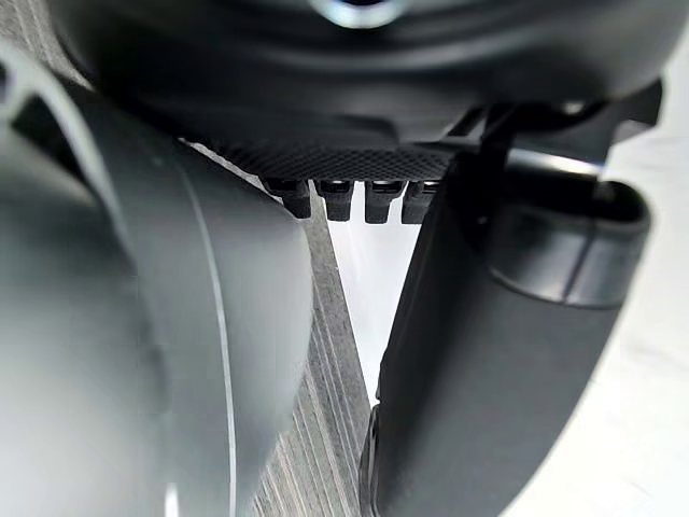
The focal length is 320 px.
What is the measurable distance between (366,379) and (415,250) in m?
0.556

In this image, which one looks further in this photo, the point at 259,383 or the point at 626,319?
the point at 626,319

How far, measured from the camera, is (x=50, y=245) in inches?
1.78

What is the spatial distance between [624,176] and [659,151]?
0.015m

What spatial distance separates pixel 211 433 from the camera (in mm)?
63

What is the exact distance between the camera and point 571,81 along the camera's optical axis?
0.044m

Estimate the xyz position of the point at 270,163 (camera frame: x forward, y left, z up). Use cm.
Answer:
(8.0, 2.3, 2.8)

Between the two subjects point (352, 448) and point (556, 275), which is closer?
point (556, 275)

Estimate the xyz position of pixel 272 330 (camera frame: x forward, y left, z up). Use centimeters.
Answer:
(8.5, 2.4, -1.4)

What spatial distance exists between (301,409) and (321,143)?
56.0 centimetres

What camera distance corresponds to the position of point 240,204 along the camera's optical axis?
0.085 metres

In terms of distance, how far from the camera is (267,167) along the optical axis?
0.084m

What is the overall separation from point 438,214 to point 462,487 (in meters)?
0.049

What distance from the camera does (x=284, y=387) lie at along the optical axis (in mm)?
91

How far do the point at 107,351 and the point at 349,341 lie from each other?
20.99 inches

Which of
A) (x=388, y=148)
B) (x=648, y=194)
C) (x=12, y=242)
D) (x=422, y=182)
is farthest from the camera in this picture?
(x=648, y=194)

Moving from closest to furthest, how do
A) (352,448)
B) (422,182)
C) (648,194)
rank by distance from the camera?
(422,182), (648,194), (352,448)

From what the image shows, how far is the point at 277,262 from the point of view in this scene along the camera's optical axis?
0.094m

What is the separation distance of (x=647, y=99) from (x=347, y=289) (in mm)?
493

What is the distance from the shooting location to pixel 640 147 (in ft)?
0.448

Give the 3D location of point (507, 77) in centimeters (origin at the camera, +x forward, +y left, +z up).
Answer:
(4.4, -2.0, 2.8)

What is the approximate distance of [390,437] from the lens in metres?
0.066
